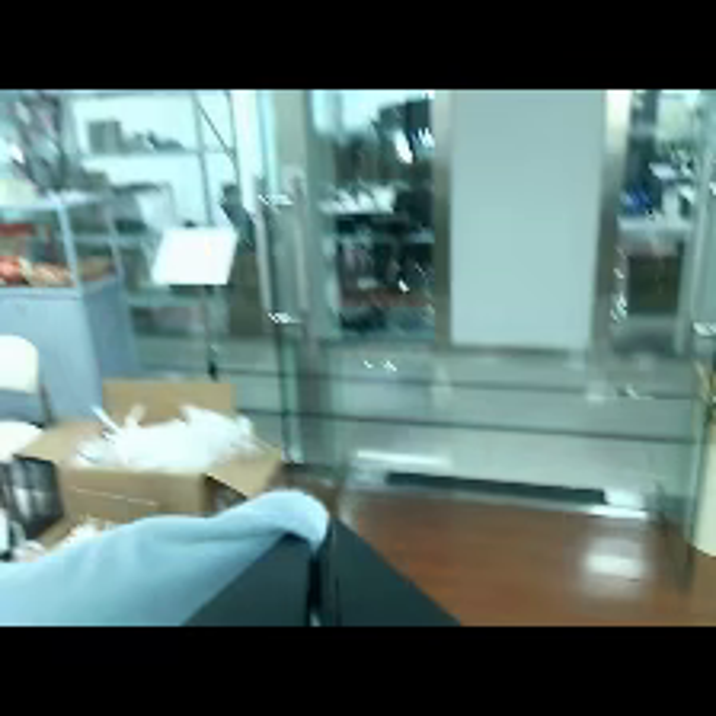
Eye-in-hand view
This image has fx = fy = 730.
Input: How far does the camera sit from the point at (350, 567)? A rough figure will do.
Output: 16 cm
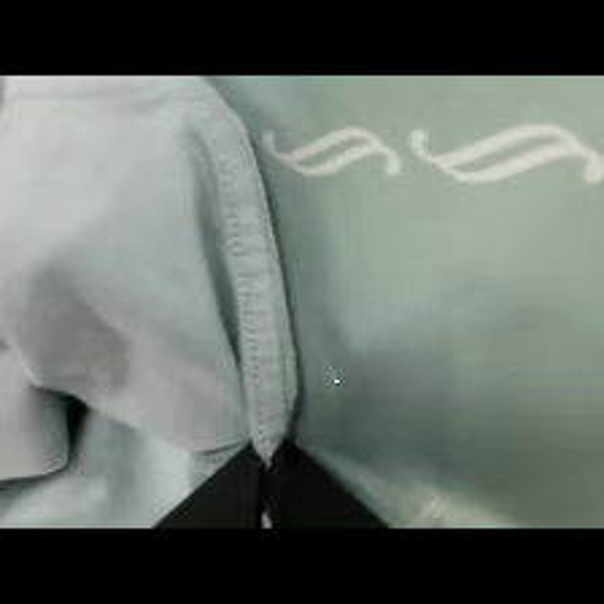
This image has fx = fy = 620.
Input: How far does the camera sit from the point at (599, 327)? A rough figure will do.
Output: 10 cm
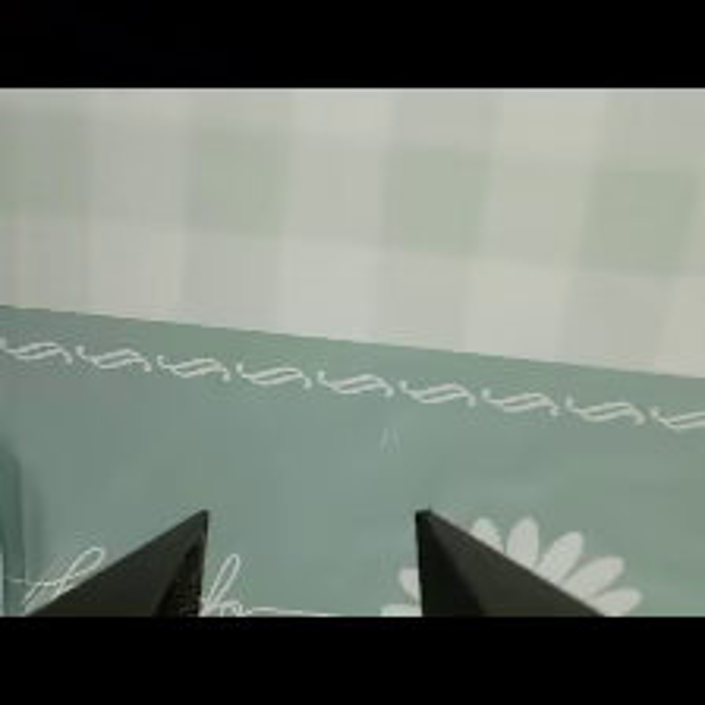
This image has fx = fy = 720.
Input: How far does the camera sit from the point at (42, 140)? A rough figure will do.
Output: 29 cm
